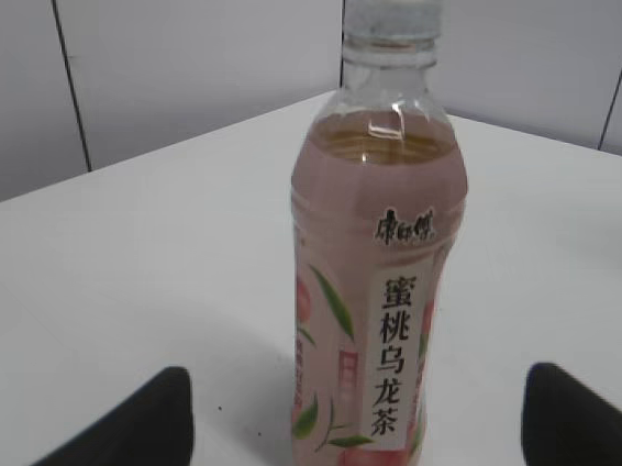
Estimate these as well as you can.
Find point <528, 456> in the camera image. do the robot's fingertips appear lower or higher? higher
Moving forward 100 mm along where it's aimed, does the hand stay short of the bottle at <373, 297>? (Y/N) N
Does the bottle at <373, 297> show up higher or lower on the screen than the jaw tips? higher
